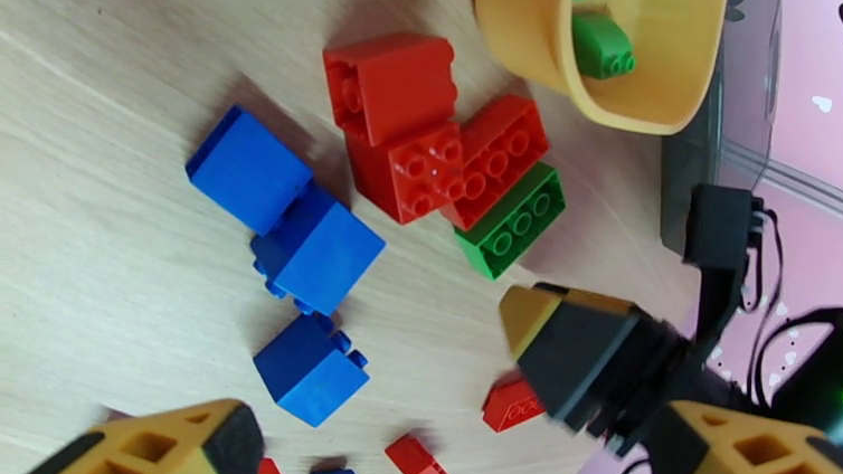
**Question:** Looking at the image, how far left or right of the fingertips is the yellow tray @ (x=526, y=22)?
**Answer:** Something like 2.7 centimeters right.

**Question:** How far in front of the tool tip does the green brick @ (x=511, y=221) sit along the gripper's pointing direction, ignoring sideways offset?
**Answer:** 15.9 centimeters forward.

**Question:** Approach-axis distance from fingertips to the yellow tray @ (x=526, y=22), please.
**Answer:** Close to 12.4 centimeters.

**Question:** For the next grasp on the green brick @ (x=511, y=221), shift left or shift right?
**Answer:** Right for the green brick @ (x=511, y=221).

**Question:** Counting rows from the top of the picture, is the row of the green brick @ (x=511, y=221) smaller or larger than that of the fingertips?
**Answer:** The row number is smaller for the green brick @ (x=511, y=221).

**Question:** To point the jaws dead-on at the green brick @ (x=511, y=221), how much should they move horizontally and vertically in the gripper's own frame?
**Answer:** Move the gripper 3.1 centimeters right and 3.8 centimeters down.

